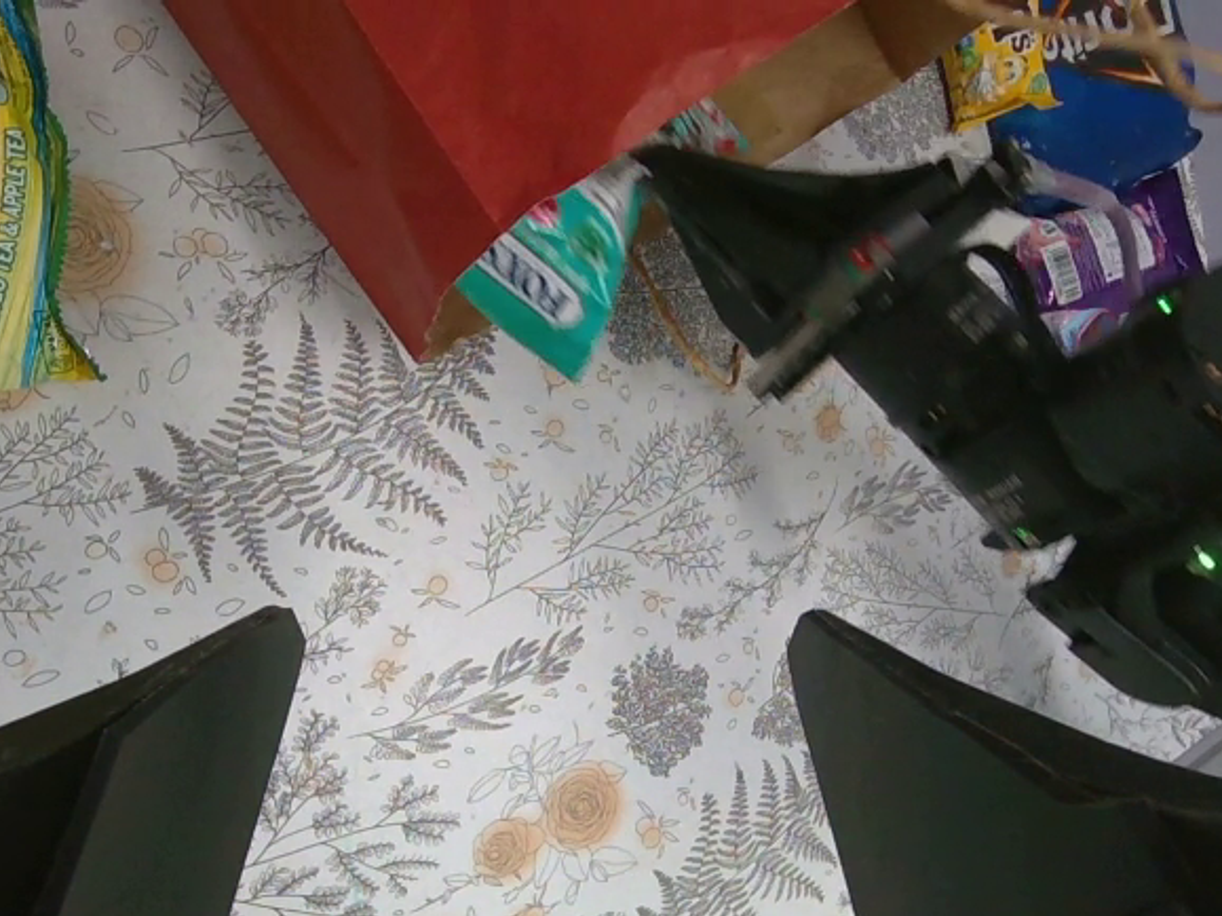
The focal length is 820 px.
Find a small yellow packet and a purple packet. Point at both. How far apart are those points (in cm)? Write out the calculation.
Small yellow packet: pixel (995, 64), depth ≈ 46.6 cm
Purple packet: pixel (1066, 252), depth ≈ 49.5 cm
Difference in the image plane ≈ 11.5 cm
Depth difference = 49.5 - 46.6 = 2.9 cm
Total distance = sqrt(difference in the image plane^2 + depth difference^2) = sqrt(11.5^2 + 2.9^2) = 11.9 cm
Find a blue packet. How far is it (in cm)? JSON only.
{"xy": [1121, 127], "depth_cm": 51.6}
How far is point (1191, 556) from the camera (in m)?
0.269
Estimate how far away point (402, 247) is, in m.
0.252
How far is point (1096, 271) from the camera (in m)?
0.503
